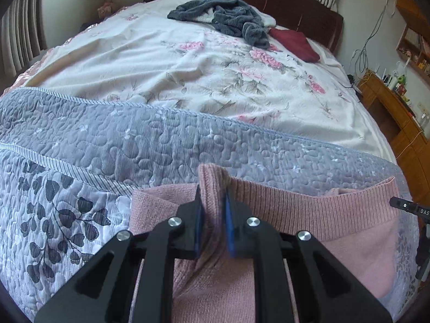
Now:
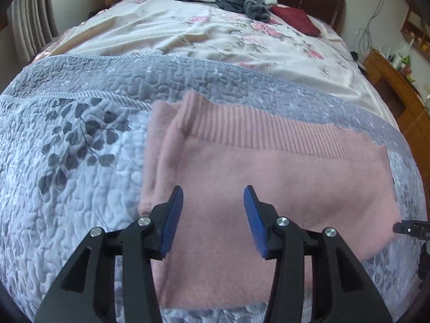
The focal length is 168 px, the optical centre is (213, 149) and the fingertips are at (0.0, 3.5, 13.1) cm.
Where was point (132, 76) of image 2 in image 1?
[107, 143]
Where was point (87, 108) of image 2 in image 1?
[58, 191]
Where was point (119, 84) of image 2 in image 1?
[91, 156]
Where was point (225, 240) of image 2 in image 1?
out of view
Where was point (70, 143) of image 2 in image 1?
[47, 235]
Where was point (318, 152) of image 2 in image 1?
[320, 236]
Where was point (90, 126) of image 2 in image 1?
[64, 216]
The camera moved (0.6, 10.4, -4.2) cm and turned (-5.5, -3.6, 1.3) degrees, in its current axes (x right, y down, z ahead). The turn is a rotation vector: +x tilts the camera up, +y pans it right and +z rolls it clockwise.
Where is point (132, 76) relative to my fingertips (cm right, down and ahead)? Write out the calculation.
Same point in image 1: (107, 143)
Lens distortion: too large to triangulate
Depth ≈ 25.0 cm
Right of the camera ≈ -14.2 cm
Down from the camera ≈ -12.9 cm
Offset = (right, down, depth) - fingertips = (-14.2, -12.9, 25.0) - (0.0, 3.5, 13.1) = (-14.2, -16.4, 11.9) cm
Would the fingertips close on that exact spot? no
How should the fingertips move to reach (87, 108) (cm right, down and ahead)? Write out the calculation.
Same point in image 1: (58, 191)
Lens distortion: too large to triangulate
Depth ≈ 19.8 cm
Right of the camera ≈ -19.2 cm
Down from the camera ≈ -6.2 cm
Offset = (right, down, depth) - fingertips = (-19.2, -6.2, 19.8) - (0.0, 3.5, 13.1) = (-19.2, -9.7, 6.7) cm
Would the fingertips close on that exact spot? no
